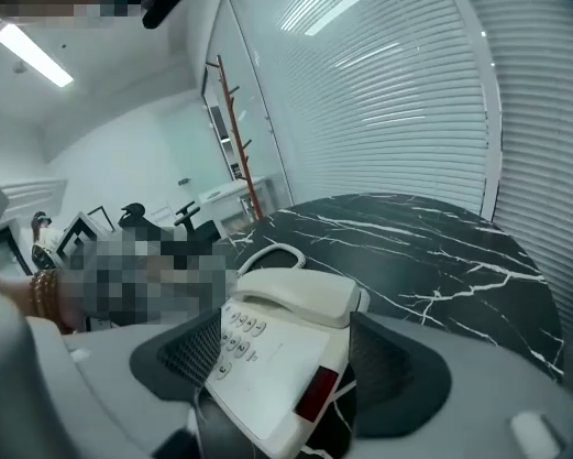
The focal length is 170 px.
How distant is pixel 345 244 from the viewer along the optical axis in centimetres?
36.4

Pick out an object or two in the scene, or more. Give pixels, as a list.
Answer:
- small red panel [310, 391]

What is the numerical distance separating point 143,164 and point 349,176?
11.012ft

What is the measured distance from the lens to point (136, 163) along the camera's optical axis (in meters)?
2.231

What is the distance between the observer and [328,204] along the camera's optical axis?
24.37 inches

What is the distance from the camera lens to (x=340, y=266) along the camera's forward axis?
30.8 cm

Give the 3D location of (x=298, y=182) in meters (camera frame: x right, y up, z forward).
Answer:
(0.082, 0.321, 1.098)

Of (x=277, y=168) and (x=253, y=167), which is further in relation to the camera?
(x=253, y=167)

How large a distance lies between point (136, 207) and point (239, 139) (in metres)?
1.245

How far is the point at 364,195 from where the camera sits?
59.8cm

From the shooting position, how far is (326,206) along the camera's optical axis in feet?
1.994

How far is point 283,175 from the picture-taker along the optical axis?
1.215 meters

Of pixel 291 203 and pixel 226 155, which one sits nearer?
pixel 291 203

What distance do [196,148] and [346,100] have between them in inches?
118.78

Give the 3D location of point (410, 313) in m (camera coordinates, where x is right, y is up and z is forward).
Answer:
(0.171, -0.114, 0.181)

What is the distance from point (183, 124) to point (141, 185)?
4.353 feet

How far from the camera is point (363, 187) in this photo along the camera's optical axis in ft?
2.243

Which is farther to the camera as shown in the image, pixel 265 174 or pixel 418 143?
pixel 265 174
